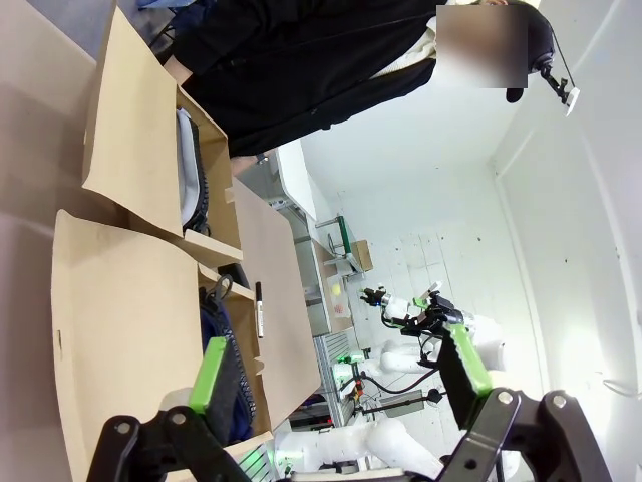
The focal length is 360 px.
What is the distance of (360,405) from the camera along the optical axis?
2.442 m

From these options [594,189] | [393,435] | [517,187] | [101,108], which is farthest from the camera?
[517,187]

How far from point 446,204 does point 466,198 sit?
0.702ft

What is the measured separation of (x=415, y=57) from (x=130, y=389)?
0.772 metres

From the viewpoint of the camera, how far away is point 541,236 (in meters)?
2.581

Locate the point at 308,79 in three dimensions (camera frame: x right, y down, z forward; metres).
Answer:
(-0.025, -0.329, 0.670)

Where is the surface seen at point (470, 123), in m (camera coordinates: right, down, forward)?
(1.248, -1.024, 2.740)

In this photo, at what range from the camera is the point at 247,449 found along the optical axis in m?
0.425

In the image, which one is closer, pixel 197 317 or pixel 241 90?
pixel 197 317

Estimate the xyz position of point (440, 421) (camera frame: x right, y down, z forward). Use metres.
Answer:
(1.150, 1.678, 3.092)

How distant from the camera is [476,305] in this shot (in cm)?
306.8

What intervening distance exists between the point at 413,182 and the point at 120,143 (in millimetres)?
3401

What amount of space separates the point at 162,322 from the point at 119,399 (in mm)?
99

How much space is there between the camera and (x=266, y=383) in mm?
739

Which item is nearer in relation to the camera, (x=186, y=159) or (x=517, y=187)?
(x=186, y=159)

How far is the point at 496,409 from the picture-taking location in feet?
0.270

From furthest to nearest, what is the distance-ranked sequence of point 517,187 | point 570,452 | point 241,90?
point 517,187 > point 241,90 > point 570,452

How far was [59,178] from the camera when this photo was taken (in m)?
0.318

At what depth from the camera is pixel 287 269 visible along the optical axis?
1120 millimetres

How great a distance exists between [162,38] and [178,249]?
7.137 ft

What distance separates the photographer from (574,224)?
205.6 centimetres

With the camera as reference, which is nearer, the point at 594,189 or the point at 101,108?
the point at 101,108

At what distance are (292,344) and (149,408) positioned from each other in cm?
73.1
